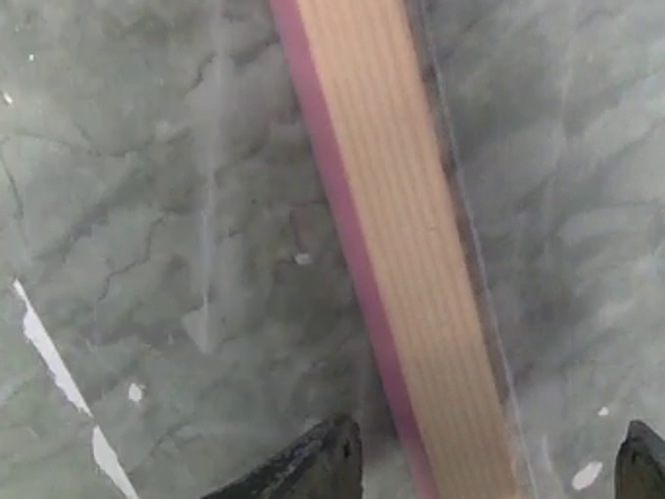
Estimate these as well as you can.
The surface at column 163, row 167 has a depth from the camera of 147 millimetres.
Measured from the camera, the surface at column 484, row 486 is 164 millimetres away.
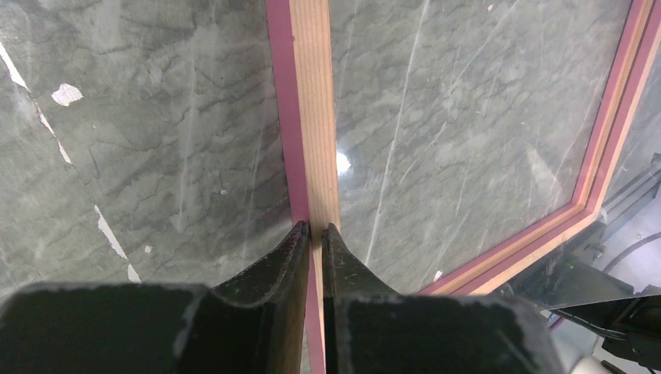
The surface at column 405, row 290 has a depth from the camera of 240 millimetres.
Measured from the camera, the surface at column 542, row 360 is 30 millimetres away.
